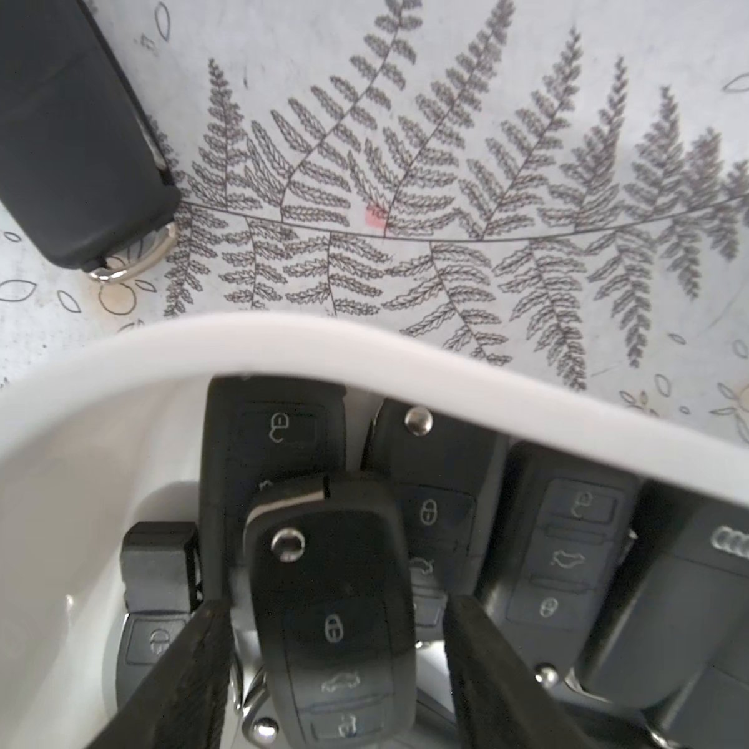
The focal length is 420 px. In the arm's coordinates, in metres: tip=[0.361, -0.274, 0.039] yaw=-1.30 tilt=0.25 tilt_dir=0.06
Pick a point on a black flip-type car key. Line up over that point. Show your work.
Black flip-type car key: pixel (326, 550)
Where the gripper would land: (332, 615)
Error right in the picture ≈ -0.002 m
Error up in the picture ≈ 0.019 m
Picture right, in the arm's axes = (cos(yaw), sin(yaw)) = (cos(-1.30), sin(-1.30)) = (0.267, -0.964)
Picture up, in the arm's axes = (-sin(yaw), cos(yaw)) = (0.964, 0.267)
Move = error right · picture right + error up · picture up = -0.002 · (0.267, -0.964) + 0.019 · (0.964, 0.267) = (0.018, 0.007) m
New position = tip + move = (0.361, -0.274) + (0.018, 0.007) = (0.379, -0.267) m
Length of the move = √(0.018² + 0.007²) = 0.019 m
Lined up before moving (within 0.02 m)? 0.019 < 0.02, so yes
